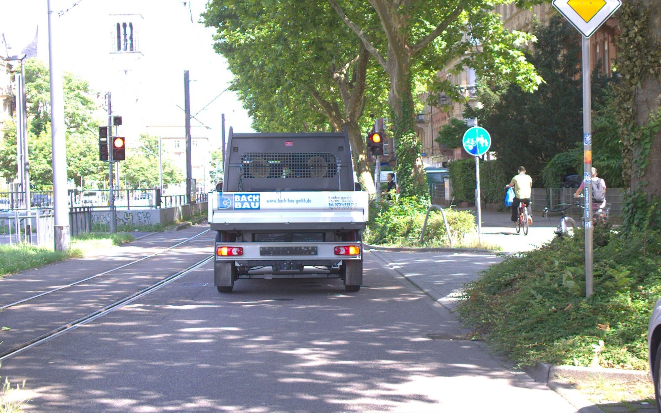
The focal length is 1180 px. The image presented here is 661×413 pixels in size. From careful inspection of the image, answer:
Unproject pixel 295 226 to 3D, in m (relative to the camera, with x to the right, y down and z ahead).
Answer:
(-0.42, 0.31, 15.07)

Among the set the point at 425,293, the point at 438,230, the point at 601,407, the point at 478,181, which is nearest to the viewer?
the point at 601,407

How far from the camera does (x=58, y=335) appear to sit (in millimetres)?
11970

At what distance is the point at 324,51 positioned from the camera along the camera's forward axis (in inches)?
1511

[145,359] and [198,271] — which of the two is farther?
[198,271]

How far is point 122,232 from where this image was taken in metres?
34.1

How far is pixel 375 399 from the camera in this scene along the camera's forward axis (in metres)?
8.28

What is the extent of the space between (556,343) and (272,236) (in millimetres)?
8676

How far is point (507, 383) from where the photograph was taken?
8816 mm

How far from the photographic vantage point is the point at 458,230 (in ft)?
83.4

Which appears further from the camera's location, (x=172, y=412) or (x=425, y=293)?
(x=425, y=293)

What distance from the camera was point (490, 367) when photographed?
381 inches

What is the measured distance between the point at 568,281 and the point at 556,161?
37.7m

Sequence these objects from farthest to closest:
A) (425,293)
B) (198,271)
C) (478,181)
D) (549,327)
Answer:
(478,181), (198,271), (425,293), (549,327)

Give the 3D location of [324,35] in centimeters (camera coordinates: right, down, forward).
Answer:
(-13, -520, 3703)

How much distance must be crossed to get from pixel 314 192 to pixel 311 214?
28cm

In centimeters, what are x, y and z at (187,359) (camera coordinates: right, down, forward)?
(-123, 136, 1032)

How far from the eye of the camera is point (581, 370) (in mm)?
8738

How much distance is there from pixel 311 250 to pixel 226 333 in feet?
11.5

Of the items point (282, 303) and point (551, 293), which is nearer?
point (551, 293)

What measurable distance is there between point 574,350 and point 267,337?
379 centimetres

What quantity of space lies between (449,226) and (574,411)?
18.1 metres

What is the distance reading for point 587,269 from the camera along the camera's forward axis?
10.4 m
